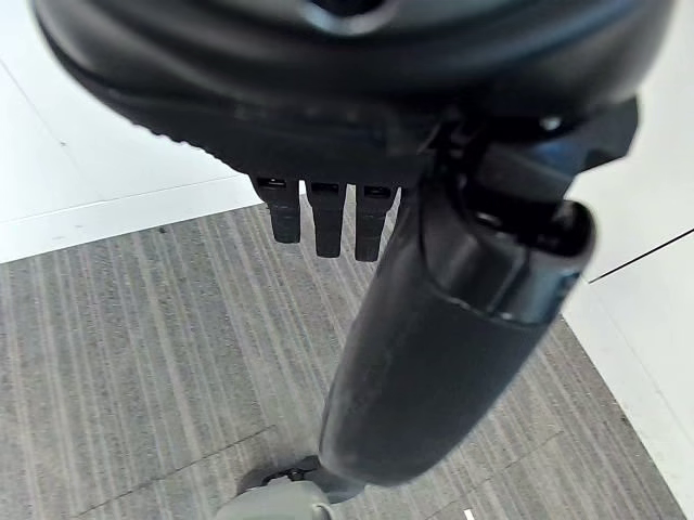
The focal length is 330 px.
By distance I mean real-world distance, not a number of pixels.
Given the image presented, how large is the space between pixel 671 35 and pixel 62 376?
101.8cm

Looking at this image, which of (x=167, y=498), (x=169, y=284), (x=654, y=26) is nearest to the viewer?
(x=654, y=26)

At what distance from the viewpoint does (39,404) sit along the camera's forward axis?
19.31 inches

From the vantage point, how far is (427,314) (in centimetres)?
5.9

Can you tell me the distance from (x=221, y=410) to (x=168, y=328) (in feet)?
0.56

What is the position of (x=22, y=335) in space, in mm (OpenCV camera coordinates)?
(-543, 100, 521)

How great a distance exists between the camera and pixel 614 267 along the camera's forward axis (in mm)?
624

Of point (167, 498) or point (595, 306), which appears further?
point (595, 306)

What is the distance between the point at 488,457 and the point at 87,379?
703 millimetres

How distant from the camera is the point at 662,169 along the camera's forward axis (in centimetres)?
50.1

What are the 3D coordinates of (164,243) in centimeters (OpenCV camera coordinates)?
(-38.0, -5.8, 63.6)

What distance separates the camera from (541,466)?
629 mm

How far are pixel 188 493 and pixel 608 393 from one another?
84.1cm

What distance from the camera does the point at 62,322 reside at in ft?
1.78

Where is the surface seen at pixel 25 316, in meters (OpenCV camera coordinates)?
(-0.549, 0.072, 0.532)

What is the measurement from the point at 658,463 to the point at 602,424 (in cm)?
13.2

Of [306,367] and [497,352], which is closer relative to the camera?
[497,352]

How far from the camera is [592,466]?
2.124ft

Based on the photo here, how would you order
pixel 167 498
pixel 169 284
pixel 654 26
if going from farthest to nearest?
1. pixel 169 284
2. pixel 167 498
3. pixel 654 26

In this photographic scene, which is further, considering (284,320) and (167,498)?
(284,320)

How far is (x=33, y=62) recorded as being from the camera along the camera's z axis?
342mm

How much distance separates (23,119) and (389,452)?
561mm

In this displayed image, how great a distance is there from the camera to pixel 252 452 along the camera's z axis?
0.54m
